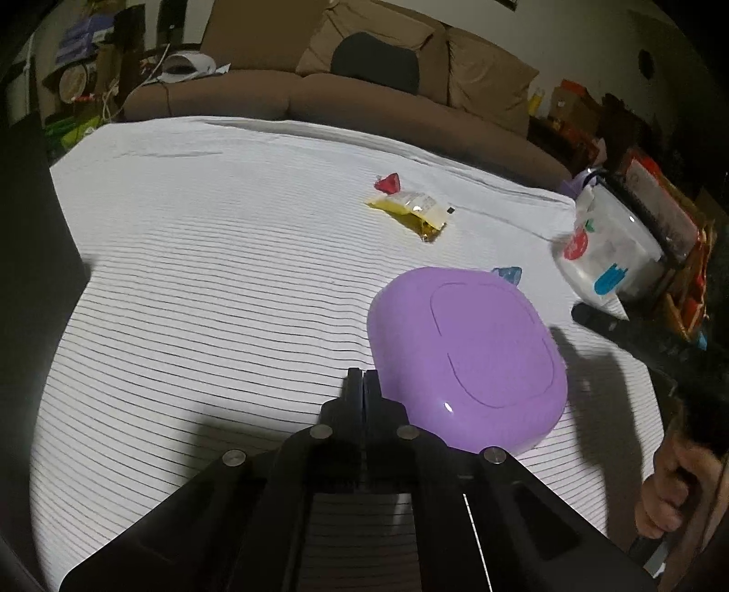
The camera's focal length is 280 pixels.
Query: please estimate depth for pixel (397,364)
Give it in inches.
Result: Estimated at 4.9in.
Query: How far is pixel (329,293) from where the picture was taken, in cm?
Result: Estimated at 16.4cm.
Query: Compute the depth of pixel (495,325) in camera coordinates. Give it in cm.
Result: 14.1cm from the camera.
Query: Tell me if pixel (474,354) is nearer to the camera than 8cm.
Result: no
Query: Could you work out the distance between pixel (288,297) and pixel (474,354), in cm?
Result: I get 10.3cm.
